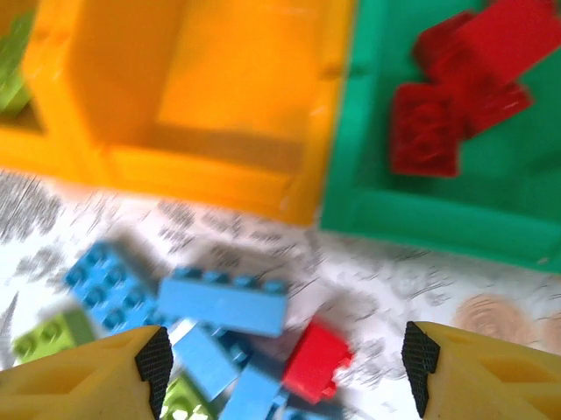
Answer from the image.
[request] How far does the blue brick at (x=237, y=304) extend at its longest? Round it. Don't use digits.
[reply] Six centimetres.
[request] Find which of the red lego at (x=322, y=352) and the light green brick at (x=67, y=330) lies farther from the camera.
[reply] The light green brick.
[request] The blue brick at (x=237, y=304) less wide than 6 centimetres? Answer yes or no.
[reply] Yes.
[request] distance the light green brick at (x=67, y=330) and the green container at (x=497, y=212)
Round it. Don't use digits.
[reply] Twenty-two centimetres.
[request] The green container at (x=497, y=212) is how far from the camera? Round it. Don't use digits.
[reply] Fifteen centimetres.
